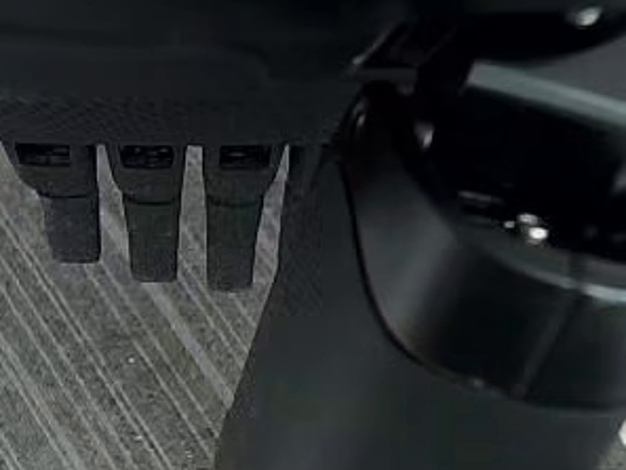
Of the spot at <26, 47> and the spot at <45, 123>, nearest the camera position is the spot at <26, 47>.
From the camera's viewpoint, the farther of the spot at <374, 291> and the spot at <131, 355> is the spot at <131, 355>.
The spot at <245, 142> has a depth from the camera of eight centimetres.
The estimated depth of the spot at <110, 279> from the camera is fifty-seven centimetres.
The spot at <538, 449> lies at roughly six centimetres from the camera.
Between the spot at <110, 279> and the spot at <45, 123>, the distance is fifty-one centimetres.
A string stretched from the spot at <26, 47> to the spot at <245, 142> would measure three centimetres.
